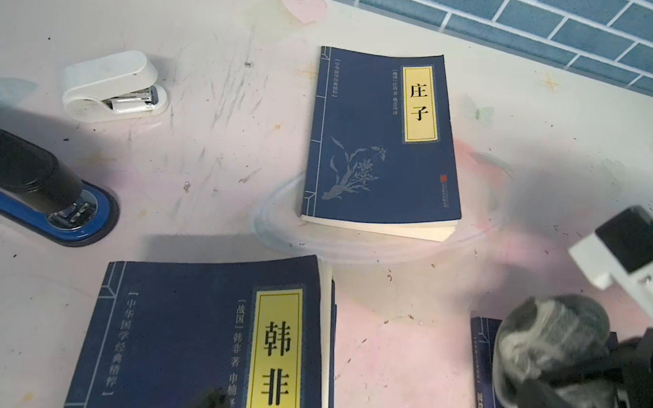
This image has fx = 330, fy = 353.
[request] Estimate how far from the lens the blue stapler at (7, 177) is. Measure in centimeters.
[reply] 20.2 centimeters.
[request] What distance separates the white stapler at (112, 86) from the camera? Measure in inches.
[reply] 10.4 inches.
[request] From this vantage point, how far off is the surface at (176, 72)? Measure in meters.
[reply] 0.315 meters.
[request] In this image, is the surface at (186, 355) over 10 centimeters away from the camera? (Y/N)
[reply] Y.
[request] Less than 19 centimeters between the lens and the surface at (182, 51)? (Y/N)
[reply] N.
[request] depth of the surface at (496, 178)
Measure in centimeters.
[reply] 32.7 centimeters.
